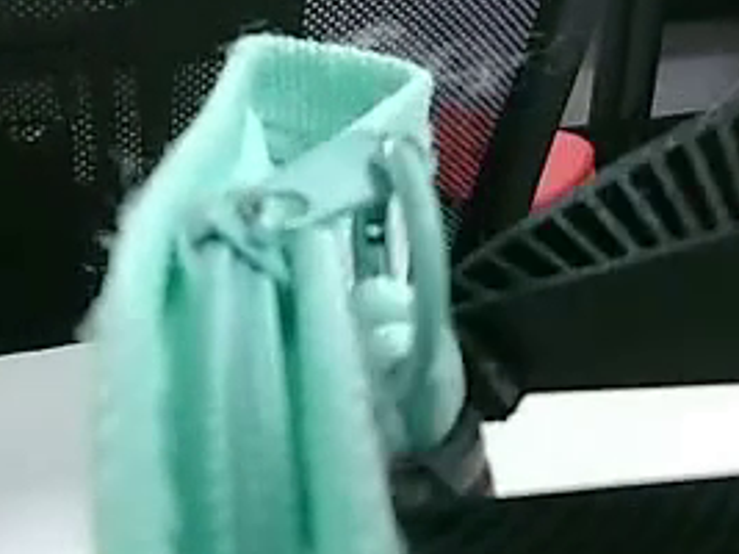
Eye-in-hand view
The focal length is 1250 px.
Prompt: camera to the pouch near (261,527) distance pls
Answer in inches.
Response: I'd estimate 3.6 in.

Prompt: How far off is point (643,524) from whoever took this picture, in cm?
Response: About 9.7 cm.

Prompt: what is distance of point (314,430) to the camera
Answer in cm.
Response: About 9.5 cm.

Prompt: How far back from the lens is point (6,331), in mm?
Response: Its depth is about 614 mm.

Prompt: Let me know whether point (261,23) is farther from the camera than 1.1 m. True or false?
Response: false

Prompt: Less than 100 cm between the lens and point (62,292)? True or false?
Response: true

